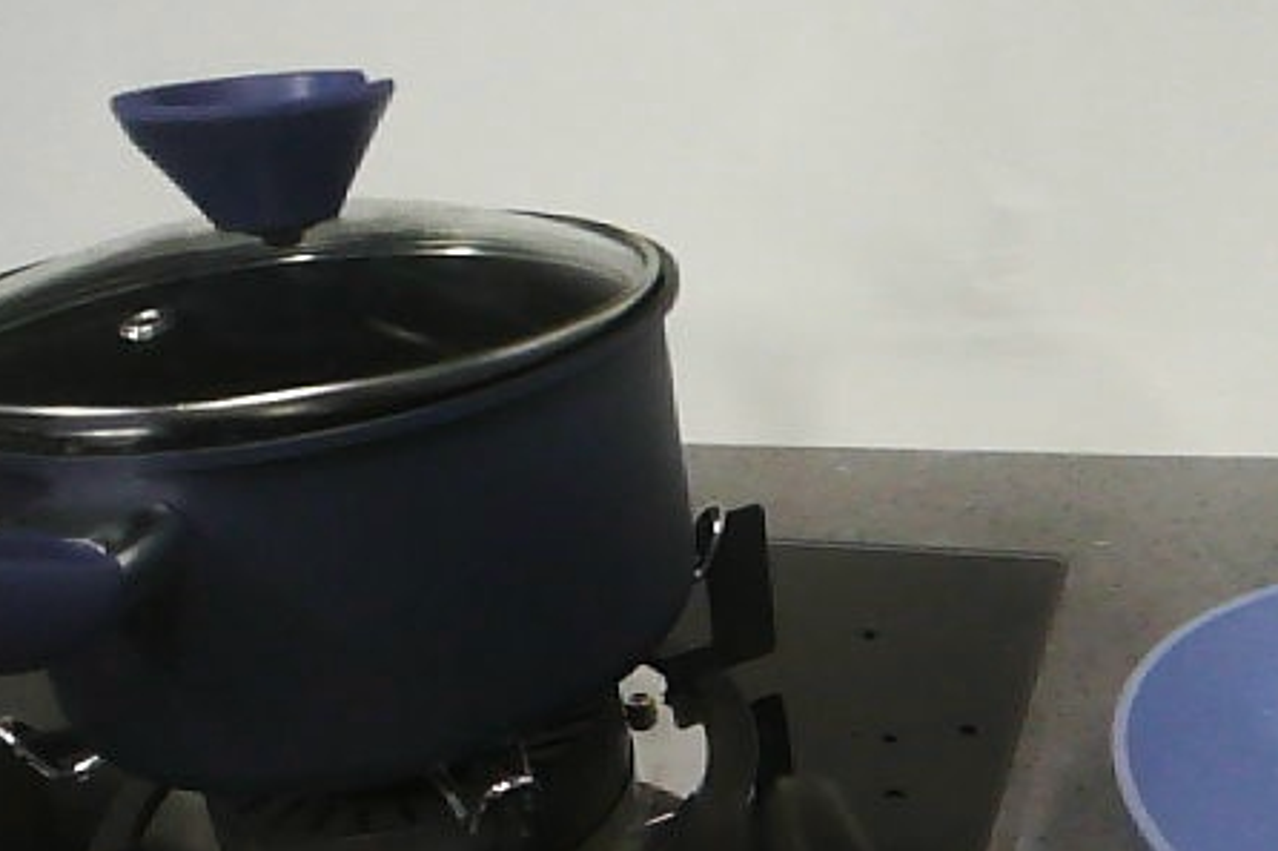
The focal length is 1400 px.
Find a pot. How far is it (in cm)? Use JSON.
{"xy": [330, 479], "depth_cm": 26.7}
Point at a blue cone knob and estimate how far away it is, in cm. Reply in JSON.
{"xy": [265, 150], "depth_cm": 30.2}
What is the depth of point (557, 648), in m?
0.30
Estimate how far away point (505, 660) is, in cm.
29.7
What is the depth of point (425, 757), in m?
0.30
